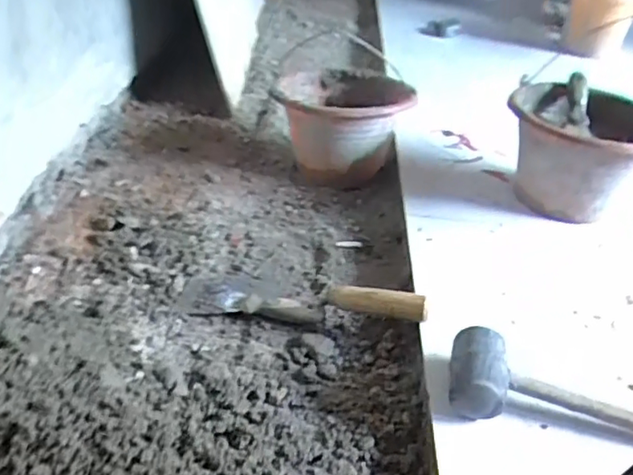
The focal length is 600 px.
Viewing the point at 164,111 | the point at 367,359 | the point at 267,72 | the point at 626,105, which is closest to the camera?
the point at 367,359

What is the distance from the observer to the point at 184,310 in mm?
807

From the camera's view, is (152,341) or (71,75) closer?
(152,341)

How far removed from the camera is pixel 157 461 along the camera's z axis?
0.55 metres

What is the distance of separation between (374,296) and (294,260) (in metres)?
0.21

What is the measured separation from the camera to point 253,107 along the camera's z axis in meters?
1.43

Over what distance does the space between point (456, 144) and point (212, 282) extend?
63.9cm

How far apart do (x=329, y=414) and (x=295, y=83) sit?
77.3cm

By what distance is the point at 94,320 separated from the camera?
0.77m

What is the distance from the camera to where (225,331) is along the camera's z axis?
788 mm

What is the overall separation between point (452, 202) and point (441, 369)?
42.1 centimetres

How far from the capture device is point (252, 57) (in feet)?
5.77

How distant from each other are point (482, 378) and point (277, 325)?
11.69 inches

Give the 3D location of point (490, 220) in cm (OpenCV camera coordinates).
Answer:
(28.2, -2.8, 96.9)

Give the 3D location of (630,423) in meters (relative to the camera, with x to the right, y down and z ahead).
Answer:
(0.333, 0.197, 0.633)

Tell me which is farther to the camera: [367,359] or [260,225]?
[260,225]

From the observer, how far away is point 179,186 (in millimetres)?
1090

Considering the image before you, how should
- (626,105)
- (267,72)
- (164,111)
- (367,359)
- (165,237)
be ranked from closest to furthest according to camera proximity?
(367,359), (165,237), (626,105), (164,111), (267,72)

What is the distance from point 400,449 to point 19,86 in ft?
2.35

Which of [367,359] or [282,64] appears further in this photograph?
[282,64]

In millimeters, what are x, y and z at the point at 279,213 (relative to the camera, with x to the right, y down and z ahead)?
(-66, -42, 1057)

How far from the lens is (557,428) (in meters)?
0.63

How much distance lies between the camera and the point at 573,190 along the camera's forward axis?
97.2cm
